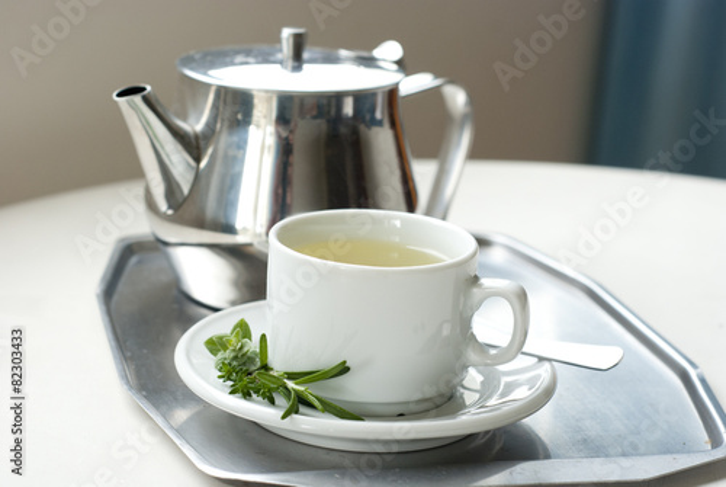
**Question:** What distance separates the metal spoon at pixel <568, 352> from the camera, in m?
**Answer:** 0.581 meters

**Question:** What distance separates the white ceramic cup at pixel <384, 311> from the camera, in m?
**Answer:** 0.514 meters

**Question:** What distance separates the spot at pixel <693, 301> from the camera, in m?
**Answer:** 0.692 meters

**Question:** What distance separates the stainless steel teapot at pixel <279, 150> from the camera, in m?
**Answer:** 0.625 meters

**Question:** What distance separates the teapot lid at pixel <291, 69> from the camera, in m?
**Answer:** 0.652 meters

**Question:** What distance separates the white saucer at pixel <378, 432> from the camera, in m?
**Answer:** 0.497 meters

